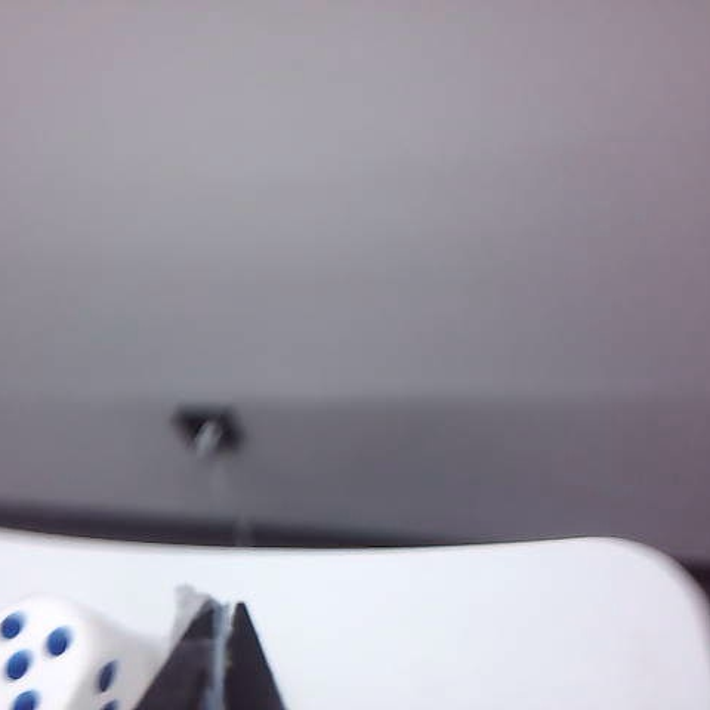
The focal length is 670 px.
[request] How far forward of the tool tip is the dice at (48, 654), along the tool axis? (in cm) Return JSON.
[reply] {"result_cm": 16.3}
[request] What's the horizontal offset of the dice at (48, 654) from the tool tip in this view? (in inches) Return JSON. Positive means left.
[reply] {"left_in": 4.9}
